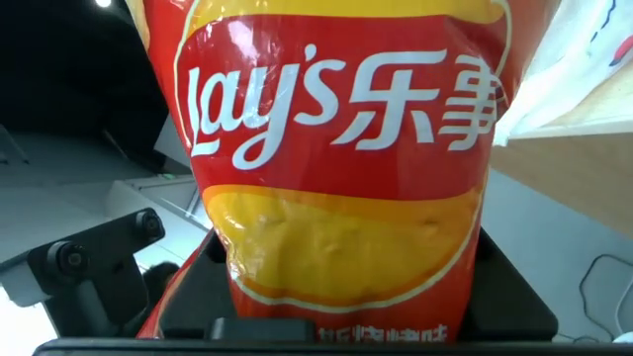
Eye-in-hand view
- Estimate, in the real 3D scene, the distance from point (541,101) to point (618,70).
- Best guess: 0.062 metres.
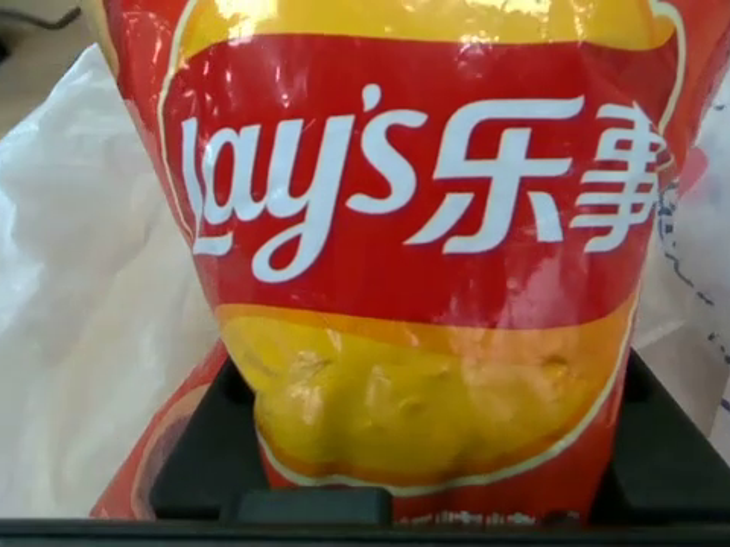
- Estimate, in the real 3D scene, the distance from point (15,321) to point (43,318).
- Best guess: 0.009 metres.
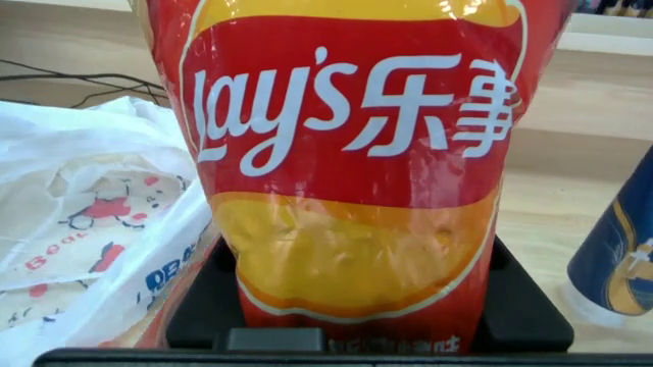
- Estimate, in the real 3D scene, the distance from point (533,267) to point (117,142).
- Best guess: 0.470 metres.
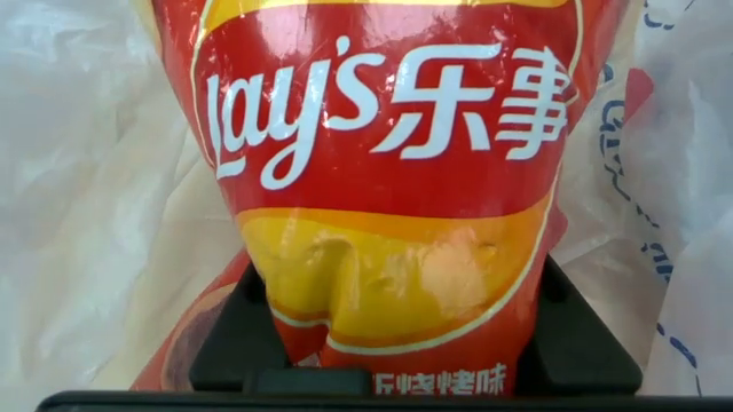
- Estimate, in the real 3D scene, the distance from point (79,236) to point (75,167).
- Best guess: 0.050 metres.
